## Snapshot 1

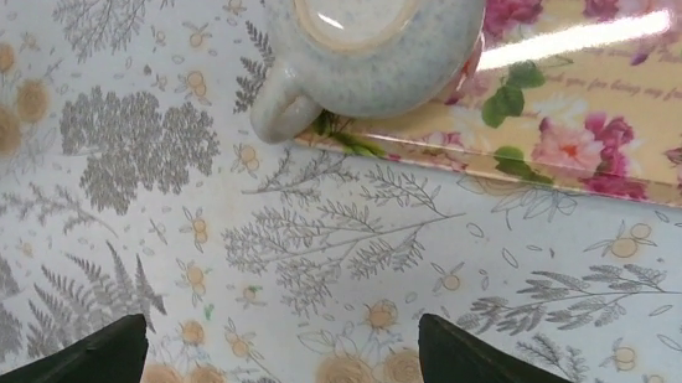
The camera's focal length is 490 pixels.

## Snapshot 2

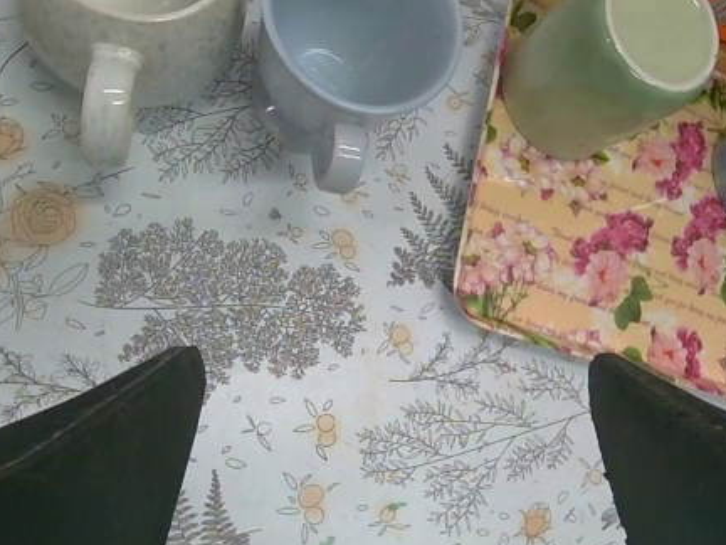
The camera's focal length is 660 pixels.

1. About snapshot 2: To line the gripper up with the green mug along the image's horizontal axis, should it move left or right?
right
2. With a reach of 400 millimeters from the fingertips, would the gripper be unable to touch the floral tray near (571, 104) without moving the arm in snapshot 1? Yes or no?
No.
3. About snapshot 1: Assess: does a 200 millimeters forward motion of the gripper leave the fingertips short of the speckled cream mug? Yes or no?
No.
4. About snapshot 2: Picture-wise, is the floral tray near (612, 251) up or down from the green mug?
down
